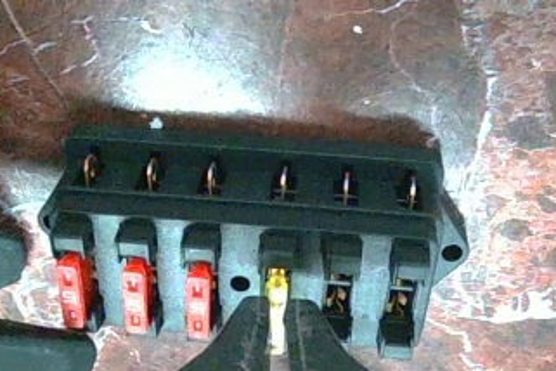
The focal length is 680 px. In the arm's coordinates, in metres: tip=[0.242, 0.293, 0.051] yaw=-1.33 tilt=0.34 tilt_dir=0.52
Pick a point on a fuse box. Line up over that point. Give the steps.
Fuse box: at (243, 200)
Going straight down, the gripper lands at: (262, 284)
Offset right in the image: about -0.005 m
Offset up in the image: about 0.017 m
Image right, in the arm's axes = (cos(yaw), sin(yaw)) = (cos(-1.33), sin(-1.33)) = (0.238, -0.971)
Image up, in the arm's axes = (-sin(yaw), cos(yaw)) = (0.971, 0.238)
Move = offset right * image right + offset up * image up = -0.005 * (0.238, -0.971) + 0.017 * (0.971, 0.238) = (0.015, 0.009) m
Target = tip + move = (0.242, 0.293) + (0.015, 0.009) = (0.257, 0.302) m
Distance to move = sqrt(0.015^2 + 0.009^2) = 0.017 m
Already lined up (within 0.02 m)? 0.017 < 0.02, so yes
